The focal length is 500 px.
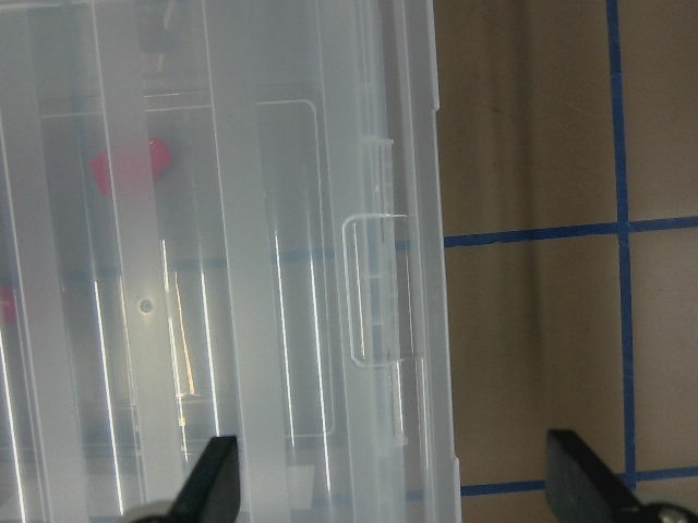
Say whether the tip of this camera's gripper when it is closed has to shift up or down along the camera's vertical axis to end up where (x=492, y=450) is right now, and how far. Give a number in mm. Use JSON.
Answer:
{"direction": "down", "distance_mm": 123}

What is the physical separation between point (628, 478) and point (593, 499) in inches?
17.55

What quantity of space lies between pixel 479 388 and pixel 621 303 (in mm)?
153

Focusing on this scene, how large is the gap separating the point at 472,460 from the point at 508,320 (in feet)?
0.454

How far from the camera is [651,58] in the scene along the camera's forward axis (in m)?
0.447

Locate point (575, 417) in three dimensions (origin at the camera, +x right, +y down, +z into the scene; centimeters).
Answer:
(20.7, 15.1, 47.5)

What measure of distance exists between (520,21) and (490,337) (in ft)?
0.937

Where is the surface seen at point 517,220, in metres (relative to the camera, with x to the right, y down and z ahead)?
(0.148, -0.034, 0.460)

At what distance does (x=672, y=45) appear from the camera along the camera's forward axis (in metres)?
0.446

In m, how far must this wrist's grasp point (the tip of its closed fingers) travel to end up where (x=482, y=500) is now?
0.383

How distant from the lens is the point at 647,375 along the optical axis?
0.471 m

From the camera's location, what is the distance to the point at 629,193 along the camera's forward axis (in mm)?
457

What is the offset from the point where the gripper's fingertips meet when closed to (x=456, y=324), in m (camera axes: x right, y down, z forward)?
(0.083, 0.001, 0.309)

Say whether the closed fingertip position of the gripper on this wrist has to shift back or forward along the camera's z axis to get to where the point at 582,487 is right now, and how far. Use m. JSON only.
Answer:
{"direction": "back", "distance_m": 0.038}

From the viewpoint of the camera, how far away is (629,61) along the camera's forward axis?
0.447m

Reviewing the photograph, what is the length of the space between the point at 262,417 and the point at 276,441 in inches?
0.69

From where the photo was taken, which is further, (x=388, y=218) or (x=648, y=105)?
(x=648, y=105)

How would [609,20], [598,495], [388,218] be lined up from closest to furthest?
[598,495] < [388,218] < [609,20]

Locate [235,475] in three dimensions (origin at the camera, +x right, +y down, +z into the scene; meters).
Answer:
(-0.034, 0.061, 0.141)

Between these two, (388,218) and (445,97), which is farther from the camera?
(445,97)

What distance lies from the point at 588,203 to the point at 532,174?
0.057 metres

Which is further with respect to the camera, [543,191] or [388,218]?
[543,191]

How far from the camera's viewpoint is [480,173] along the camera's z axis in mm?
457

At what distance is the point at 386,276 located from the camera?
0.294 m

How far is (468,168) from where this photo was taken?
0.456 metres

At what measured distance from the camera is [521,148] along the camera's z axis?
1.491ft

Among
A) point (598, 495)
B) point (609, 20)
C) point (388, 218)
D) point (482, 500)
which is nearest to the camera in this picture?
point (598, 495)
